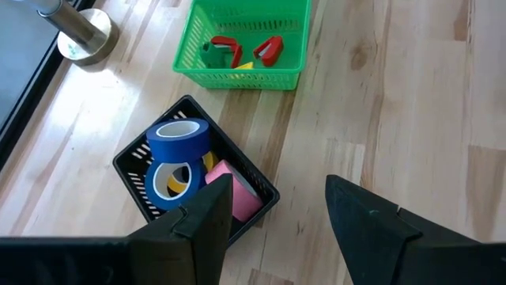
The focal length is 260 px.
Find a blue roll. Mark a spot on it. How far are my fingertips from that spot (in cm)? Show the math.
Where the fingertips would meet: at (278, 189), depth ≈ 11.0 cm
Blue roll: at (178, 137), depth ≈ 25.2 cm
Forward = object depth − fingertip depth = 25.2 − 11.0 = 14.2 cm
Right of the fingertips ≈ -8.6 cm
Down from the fingertips ≈ -2.6 cm
Total distance = √(forward² + right² + down²) = √(14.2² + (-8.6)² + (-2.6)²) = 16.8 cm
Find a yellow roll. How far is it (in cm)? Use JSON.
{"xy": [176, 185], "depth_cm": 27.7}
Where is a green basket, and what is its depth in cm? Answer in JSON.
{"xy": [248, 20], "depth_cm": 35.2}
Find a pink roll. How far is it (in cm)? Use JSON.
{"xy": [247, 202], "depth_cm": 23.5}
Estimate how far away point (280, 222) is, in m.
0.27
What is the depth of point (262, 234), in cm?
27.3
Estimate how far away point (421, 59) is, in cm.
29.8
